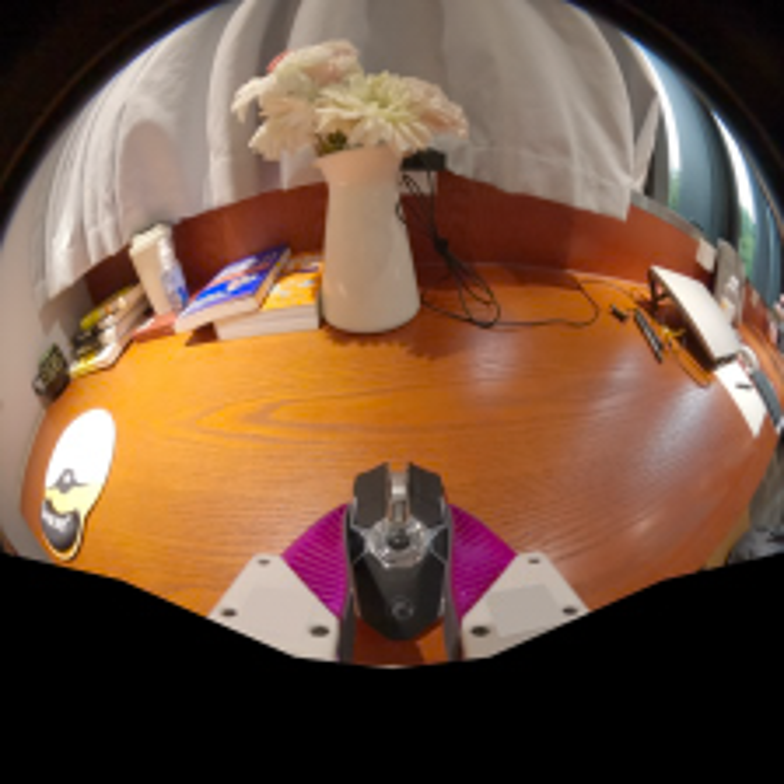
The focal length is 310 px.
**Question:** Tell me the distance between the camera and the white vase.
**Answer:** 33.5 cm

